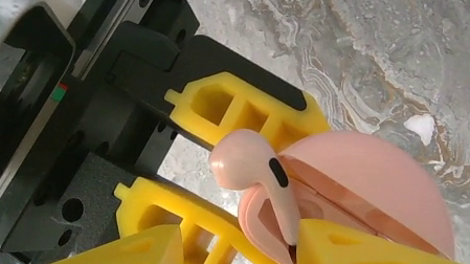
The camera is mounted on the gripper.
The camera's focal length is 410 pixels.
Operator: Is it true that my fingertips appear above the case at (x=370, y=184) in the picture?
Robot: no
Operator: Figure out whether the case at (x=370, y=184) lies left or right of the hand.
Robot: right
